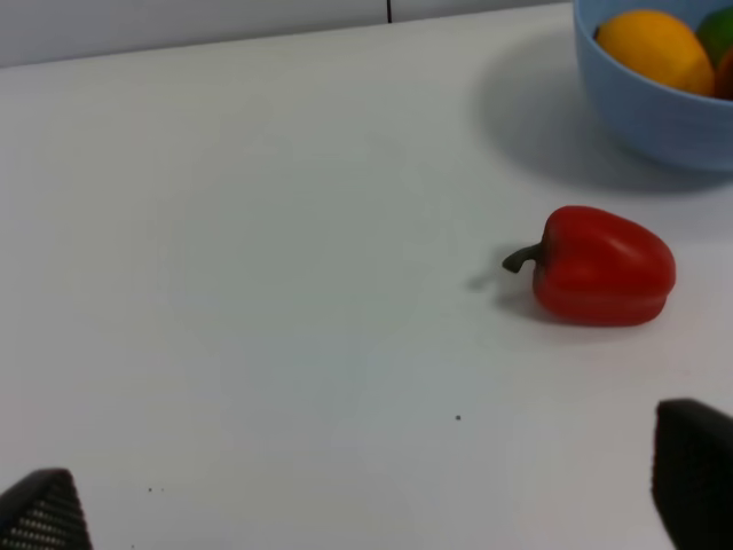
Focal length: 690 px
The spot at (551, 486) sits 38.8 cm from the camera.
In this image, the depth of the spot at (565, 228) is roughly 42.8 cm.
The z-distance from the camera to the bowl at (653, 109) is 46.2 cm.
The distance from the camera to the spot at (294, 411) comes out to 42.5 cm.
The z-distance from the camera to the spot at (558, 77) is 63.1 cm.
Between the spot at (55, 383) and the spot at (510, 108), the one that lies farther from the camera is the spot at (510, 108).
The distance from the camera to the spot at (50, 95) is 65.4 cm.
The distance separating the spot at (565, 228) and the spot at (558, 77) is roughly 25.6 cm.
